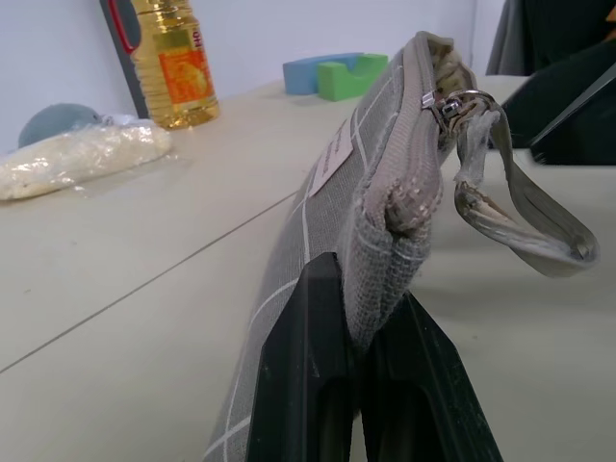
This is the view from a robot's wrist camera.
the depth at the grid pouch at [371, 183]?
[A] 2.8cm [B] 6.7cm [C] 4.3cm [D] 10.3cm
[B]
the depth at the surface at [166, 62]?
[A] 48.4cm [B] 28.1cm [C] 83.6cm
[A]
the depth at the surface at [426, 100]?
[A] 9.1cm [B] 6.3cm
[A]
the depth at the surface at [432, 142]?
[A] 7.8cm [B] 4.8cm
[A]
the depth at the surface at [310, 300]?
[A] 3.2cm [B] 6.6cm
[B]
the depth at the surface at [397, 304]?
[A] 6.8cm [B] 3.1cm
[A]
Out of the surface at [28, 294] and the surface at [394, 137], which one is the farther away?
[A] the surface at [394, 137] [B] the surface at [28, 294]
[B]
